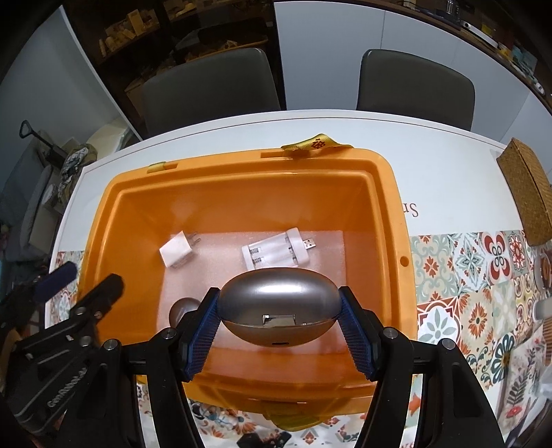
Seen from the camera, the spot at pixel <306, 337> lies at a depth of 10 centimeters.
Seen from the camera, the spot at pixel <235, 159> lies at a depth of 18 centimeters.
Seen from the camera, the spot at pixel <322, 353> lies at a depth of 21 centimeters.
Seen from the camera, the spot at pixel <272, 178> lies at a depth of 18 centimeters.
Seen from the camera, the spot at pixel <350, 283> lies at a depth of 23 centimeters.
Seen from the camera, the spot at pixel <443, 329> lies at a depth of 21 centimeters.
